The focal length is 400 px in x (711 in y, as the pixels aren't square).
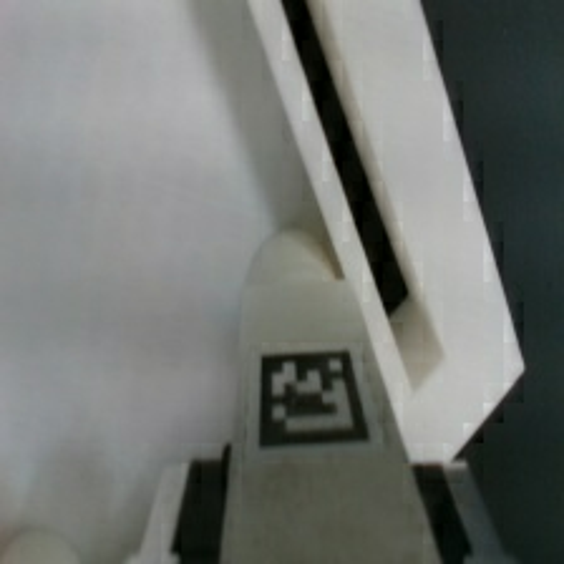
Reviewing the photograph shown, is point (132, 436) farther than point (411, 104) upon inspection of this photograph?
Yes

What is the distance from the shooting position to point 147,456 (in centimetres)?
14.7

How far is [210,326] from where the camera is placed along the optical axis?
0.457 ft

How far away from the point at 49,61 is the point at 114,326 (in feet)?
0.17

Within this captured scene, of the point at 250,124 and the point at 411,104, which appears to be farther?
the point at 250,124

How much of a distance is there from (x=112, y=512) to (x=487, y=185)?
15.3 cm

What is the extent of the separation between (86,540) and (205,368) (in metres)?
0.06

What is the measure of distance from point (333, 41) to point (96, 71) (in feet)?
0.23

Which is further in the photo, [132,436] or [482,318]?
[132,436]

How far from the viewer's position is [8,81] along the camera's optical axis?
119 mm

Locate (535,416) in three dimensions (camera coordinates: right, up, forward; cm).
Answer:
(10.2, -3.2, 16.4)

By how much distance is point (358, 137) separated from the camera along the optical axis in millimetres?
109

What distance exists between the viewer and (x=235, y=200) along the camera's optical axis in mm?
132

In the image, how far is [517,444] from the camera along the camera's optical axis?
0.17 m

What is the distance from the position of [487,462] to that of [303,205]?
101mm

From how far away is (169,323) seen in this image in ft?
0.45

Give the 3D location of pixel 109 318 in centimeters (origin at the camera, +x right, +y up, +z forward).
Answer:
(-6.0, -0.8, 13.6)

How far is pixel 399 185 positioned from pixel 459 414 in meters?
0.05

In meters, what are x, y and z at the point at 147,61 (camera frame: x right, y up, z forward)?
(-0.042, 0.037, 0.121)

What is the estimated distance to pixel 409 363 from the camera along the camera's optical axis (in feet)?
0.41

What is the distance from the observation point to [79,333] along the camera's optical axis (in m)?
0.14
